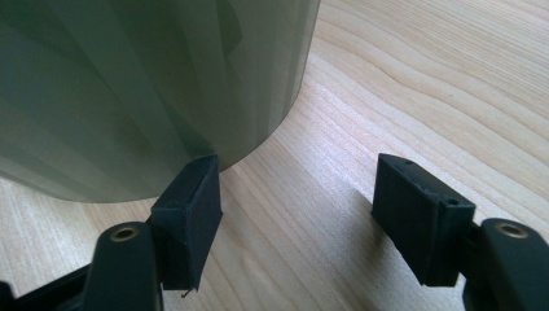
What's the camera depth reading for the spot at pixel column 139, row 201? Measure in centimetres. 10.2
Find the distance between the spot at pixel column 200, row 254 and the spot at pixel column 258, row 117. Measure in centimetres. 5.4
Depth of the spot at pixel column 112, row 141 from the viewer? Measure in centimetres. 7.5
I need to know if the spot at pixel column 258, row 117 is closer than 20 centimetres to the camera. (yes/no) yes
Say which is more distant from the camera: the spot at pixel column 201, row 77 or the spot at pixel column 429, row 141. spot at pixel column 429, row 141
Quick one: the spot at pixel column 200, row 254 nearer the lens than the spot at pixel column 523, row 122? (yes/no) yes
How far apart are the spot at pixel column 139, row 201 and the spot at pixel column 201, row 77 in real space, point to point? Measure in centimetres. 5.6
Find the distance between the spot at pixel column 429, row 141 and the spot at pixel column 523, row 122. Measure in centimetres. 4.7
